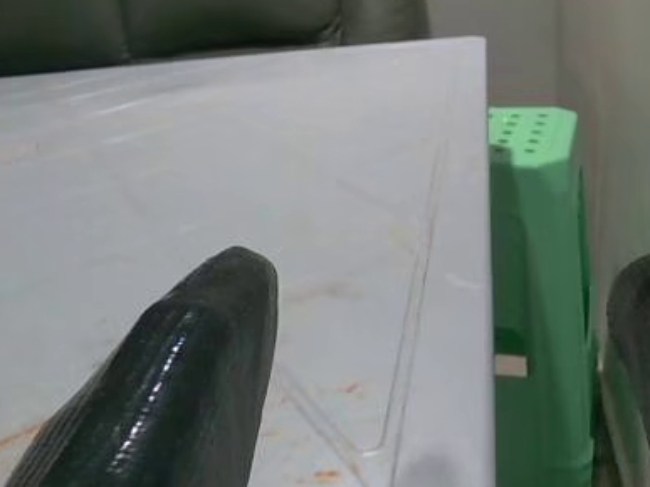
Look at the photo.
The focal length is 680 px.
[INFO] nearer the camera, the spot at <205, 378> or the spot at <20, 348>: the spot at <205, 378>
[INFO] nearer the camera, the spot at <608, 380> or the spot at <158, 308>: the spot at <158, 308>
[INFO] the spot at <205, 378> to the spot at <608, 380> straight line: 112 centimeters
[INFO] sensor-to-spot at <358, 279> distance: 28 centimeters
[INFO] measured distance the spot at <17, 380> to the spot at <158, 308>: 20 centimeters
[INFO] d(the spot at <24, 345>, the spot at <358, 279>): 13 centimeters
